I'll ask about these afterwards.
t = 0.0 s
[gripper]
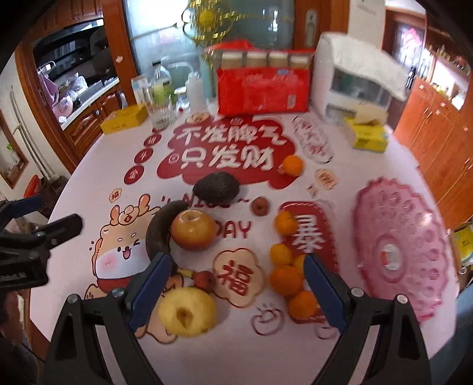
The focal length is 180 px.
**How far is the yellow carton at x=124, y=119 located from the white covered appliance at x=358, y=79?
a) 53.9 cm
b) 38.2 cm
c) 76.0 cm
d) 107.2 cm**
c) 76.0 cm

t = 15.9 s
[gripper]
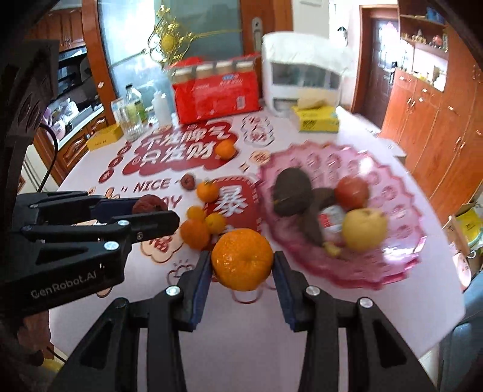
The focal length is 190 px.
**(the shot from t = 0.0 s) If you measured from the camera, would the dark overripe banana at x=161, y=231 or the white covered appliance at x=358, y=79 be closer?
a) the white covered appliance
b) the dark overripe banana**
b) the dark overripe banana

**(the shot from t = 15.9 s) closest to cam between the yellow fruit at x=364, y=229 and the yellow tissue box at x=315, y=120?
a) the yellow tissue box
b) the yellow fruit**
b) the yellow fruit

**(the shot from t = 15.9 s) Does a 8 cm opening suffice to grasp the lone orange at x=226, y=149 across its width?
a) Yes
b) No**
a) Yes

